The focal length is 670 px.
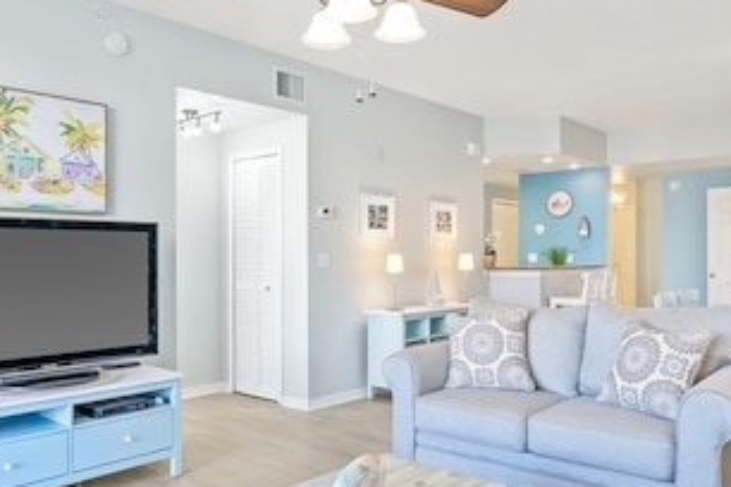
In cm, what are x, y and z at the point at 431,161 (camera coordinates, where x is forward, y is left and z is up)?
(630, -59, 75)

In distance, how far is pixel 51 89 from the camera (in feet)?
11.5

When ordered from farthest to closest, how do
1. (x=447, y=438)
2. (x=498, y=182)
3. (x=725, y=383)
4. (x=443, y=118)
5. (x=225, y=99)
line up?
(x=498, y=182)
(x=443, y=118)
(x=225, y=99)
(x=447, y=438)
(x=725, y=383)

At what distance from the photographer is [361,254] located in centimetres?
555

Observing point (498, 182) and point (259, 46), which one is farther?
point (498, 182)

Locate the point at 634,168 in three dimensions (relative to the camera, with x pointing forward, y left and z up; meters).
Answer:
(8.13, -3.13, 0.87)

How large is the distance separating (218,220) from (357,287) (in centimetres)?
138

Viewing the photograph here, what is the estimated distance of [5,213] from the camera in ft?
10.8

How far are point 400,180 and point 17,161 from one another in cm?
331

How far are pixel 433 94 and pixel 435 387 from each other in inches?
130

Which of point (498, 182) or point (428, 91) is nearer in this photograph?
point (428, 91)

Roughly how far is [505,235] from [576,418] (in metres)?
7.68

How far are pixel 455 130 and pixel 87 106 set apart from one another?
12.6 feet

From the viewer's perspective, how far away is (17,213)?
131 inches

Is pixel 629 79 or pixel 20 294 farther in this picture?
pixel 629 79

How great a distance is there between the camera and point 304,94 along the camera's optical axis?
16.4 ft

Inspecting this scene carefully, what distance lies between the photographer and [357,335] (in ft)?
18.0

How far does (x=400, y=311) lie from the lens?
18.0ft

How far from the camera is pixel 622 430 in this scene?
271 cm

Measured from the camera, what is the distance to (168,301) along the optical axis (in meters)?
4.02

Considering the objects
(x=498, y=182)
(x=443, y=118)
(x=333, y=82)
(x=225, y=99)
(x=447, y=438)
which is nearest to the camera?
(x=447, y=438)

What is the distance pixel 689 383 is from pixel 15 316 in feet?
9.87

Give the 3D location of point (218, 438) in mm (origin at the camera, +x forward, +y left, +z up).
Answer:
(4225, 947, -1249)
